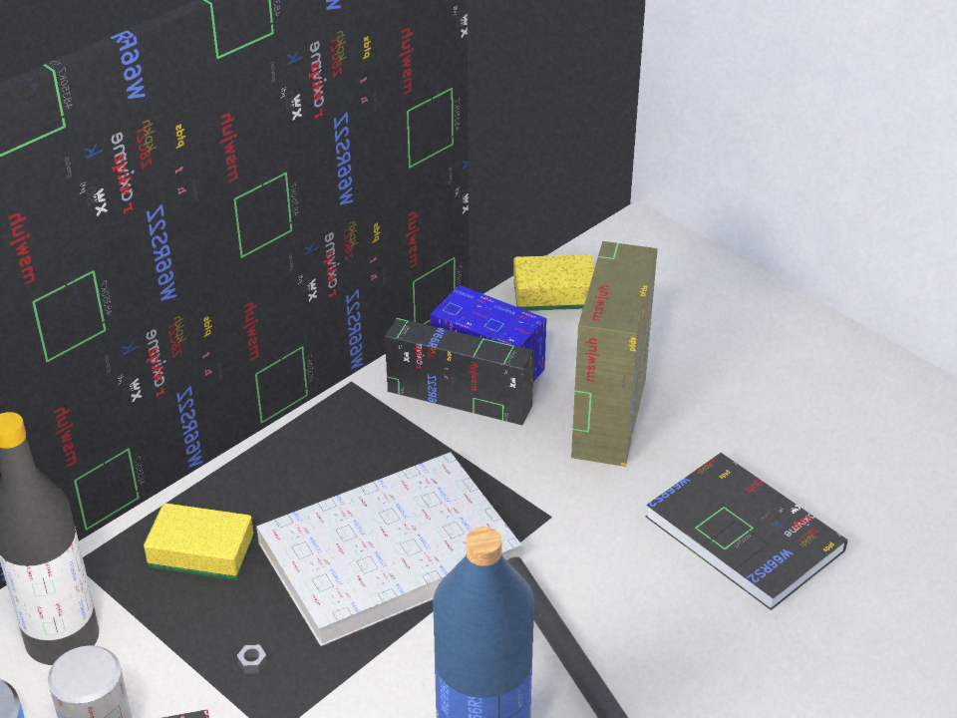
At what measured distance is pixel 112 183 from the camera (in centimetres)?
203.8

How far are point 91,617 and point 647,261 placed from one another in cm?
71.4

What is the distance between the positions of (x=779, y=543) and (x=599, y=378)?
0.263 metres

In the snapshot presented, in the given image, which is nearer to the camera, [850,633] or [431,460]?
[850,633]

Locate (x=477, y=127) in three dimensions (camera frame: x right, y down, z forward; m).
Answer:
(-0.003, -0.509, 3.550)

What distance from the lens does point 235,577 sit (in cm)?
172.0

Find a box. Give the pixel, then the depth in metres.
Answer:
(460, 371), 1.885 metres

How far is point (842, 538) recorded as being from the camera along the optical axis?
1743 millimetres

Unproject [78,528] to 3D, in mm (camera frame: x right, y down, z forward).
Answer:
(-570, 240, 2300)

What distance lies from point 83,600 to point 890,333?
3.384ft

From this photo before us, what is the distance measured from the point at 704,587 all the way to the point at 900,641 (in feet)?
0.680

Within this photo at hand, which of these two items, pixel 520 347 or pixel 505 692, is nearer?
pixel 505 692

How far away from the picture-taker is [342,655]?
1.647 meters

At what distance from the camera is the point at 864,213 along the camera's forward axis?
1955mm

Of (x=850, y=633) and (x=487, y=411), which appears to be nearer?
(x=850, y=633)

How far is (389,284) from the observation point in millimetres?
2543

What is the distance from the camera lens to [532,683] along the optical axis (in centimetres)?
162.2

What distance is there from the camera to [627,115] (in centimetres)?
358.7
